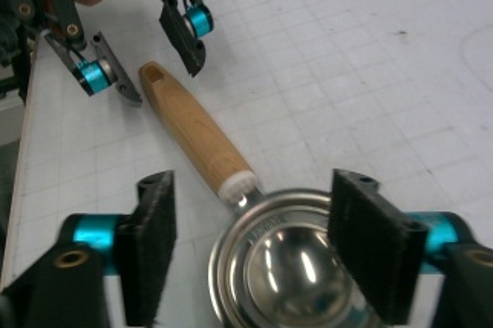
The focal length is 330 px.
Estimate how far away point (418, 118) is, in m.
0.176
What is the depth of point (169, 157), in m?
0.192
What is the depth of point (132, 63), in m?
0.247
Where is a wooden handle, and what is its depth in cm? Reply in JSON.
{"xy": [215, 157], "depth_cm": 16.0}
